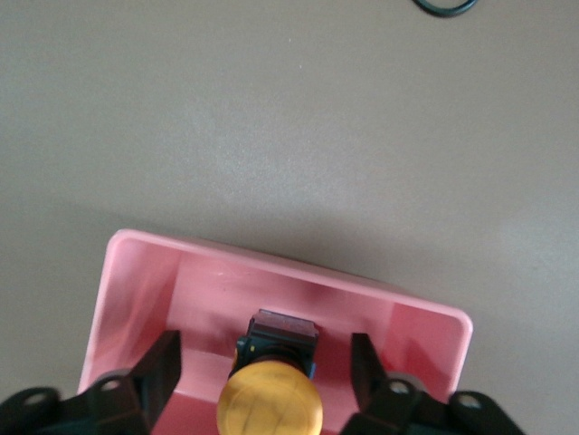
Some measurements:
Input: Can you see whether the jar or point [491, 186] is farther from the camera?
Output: I can't see the jar here.
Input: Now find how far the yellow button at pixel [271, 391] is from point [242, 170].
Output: 12.1 centimetres
